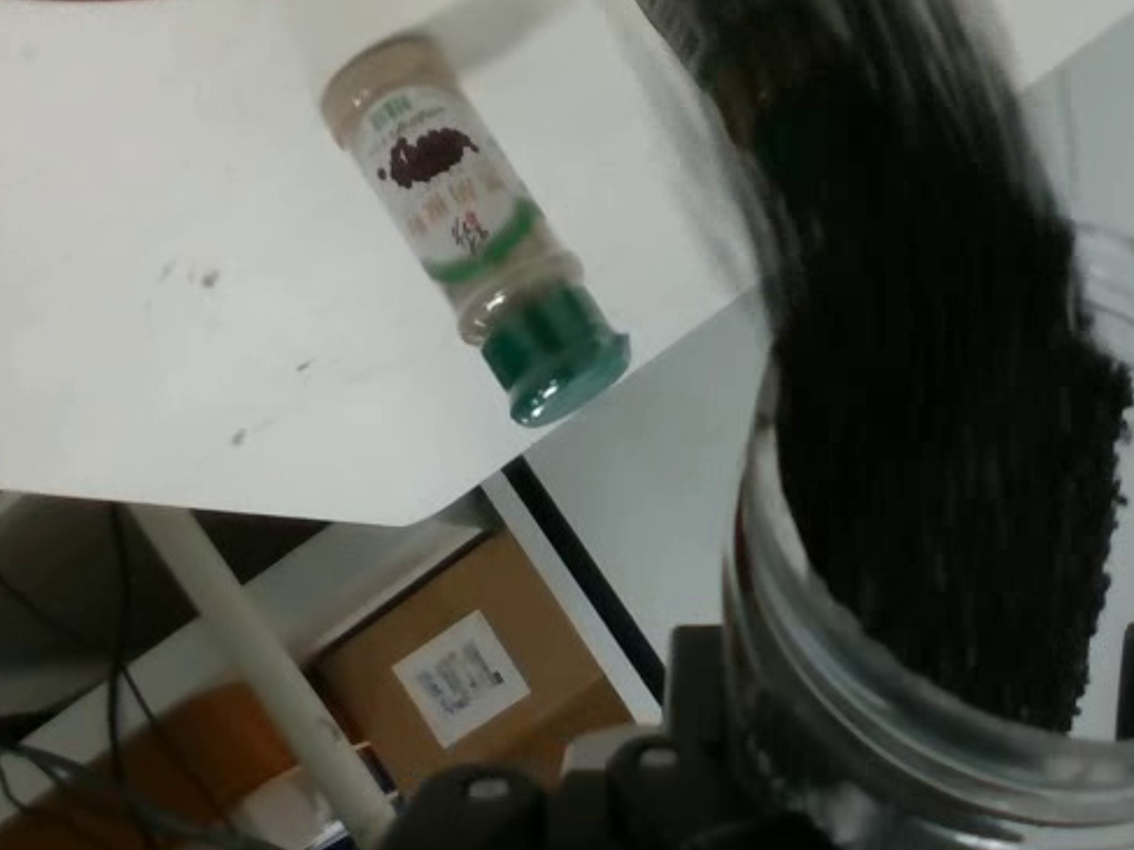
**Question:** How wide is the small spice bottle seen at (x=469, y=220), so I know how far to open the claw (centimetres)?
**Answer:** Approximately 3.3 cm.

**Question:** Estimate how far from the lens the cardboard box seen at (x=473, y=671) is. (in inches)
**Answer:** It's roughly 52.8 in from the lens.

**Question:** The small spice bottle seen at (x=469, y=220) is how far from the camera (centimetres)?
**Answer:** The camera is 36.5 cm from the small spice bottle seen at (x=469, y=220).

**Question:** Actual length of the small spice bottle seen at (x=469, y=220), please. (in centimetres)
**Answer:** I'd guess 10.7 cm.

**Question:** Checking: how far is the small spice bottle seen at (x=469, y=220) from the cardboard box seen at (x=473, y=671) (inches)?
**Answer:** That's roughly 40.0 in.

